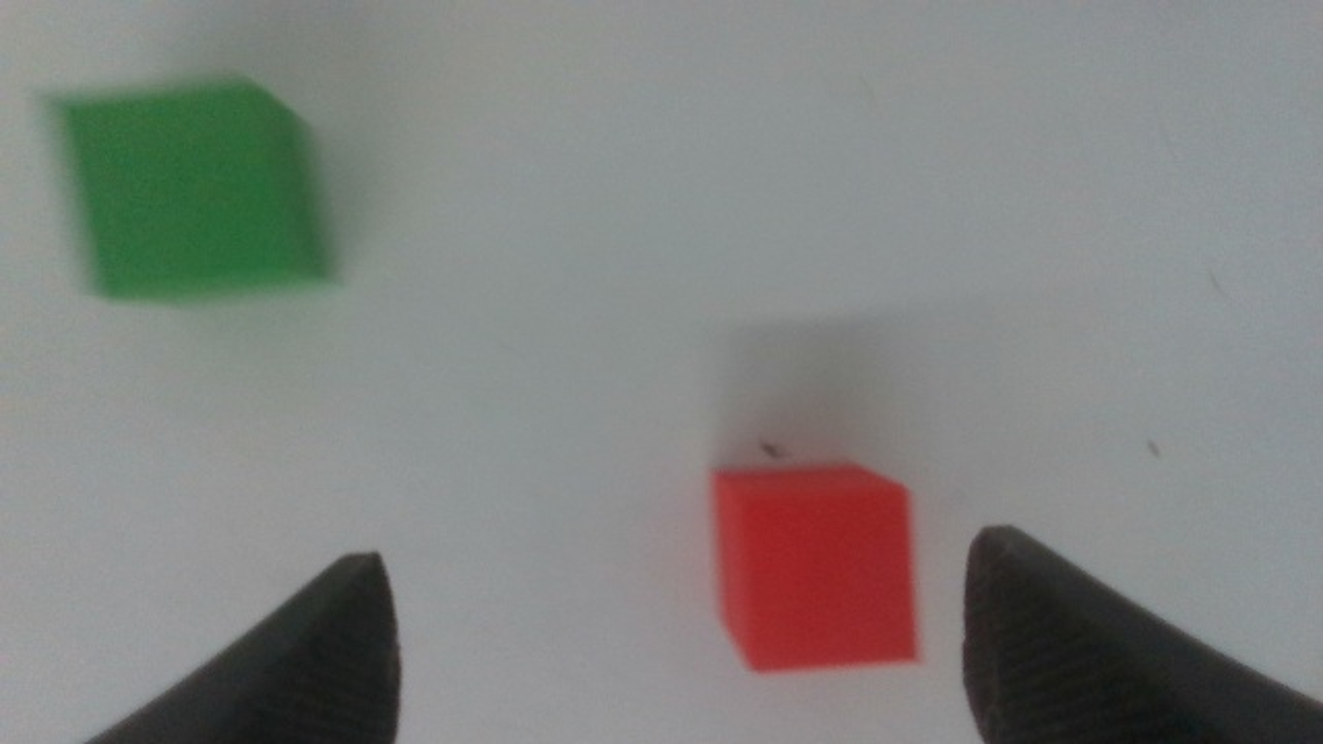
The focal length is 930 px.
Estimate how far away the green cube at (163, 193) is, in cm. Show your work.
Actual size ≈ 5.8 cm
Edges: (84, 204), (309, 173)
Size in pixels = √((309 - 84)² + (204 - 173)²) = 227 px
Depth = focal length × actual size / size in pixels = 930 × 5.8 / 227 = 23.8 cm
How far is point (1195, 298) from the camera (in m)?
0.312
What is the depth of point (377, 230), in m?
0.284
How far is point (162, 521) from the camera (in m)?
0.281
